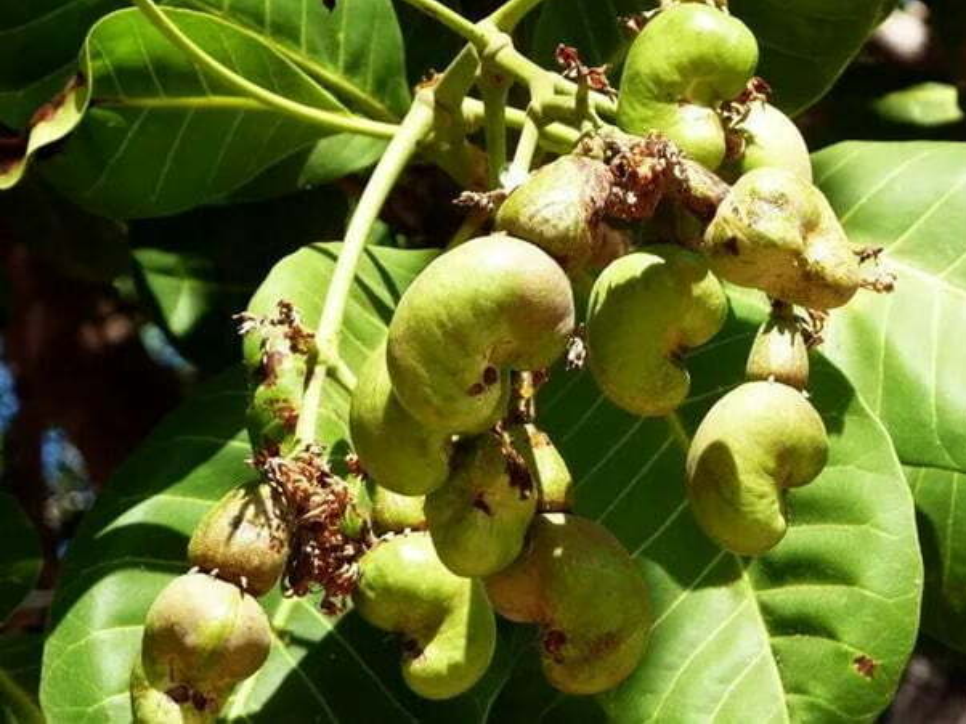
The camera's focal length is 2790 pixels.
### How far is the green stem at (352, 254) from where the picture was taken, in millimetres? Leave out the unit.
590

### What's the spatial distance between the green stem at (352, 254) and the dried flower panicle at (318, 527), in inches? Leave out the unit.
2.7

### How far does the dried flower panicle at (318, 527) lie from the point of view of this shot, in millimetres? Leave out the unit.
550

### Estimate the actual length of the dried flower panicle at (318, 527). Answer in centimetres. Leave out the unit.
3.3

